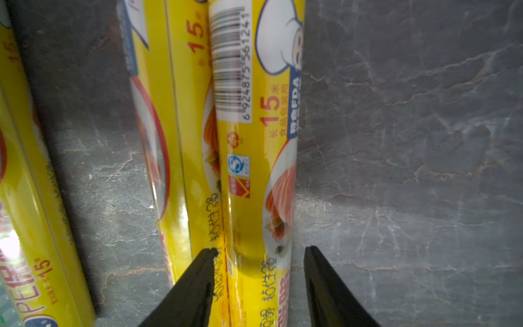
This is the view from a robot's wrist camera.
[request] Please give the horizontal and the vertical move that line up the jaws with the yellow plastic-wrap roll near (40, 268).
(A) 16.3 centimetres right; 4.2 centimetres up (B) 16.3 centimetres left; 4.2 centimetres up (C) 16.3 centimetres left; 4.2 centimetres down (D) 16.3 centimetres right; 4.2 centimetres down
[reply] C
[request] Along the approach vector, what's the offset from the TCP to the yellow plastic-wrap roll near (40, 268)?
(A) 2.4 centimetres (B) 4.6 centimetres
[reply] A
